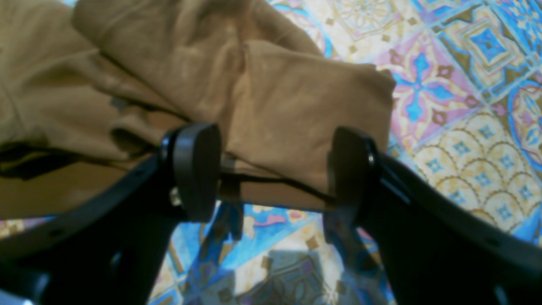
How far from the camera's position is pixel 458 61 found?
203 millimetres

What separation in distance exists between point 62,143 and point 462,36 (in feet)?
1.053

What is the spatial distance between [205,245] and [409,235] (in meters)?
0.128

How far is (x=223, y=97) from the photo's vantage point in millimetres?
130

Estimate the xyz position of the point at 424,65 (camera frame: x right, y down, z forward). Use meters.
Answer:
(0.130, -0.074, 0.199)

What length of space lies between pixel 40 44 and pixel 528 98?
1.292 ft

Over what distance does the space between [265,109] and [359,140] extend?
0.191 feet

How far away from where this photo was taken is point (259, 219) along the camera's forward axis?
0.163 metres

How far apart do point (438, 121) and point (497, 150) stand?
53 millimetres

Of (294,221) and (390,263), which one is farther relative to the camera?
(294,221)

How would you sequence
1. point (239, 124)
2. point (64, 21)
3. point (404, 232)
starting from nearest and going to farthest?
1. point (404, 232)
2. point (239, 124)
3. point (64, 21)

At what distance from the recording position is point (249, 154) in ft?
0.410

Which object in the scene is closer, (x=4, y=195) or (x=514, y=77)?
(x=4, y=195)

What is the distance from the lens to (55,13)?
17.9 centimetres

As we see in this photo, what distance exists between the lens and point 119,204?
6.2 centimetres

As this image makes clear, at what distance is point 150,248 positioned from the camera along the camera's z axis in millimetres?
75

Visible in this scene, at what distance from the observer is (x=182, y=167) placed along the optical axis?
8.1 centimetres

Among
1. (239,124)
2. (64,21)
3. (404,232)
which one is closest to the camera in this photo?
(404,232)

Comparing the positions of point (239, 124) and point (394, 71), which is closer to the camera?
point (239, 124)

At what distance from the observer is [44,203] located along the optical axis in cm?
13.6

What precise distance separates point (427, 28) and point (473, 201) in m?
0.151

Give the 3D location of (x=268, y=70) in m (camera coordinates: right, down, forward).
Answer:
(-0.002, -0.045, 0.131)

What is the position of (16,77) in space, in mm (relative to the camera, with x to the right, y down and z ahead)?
(-178, -53, 162)
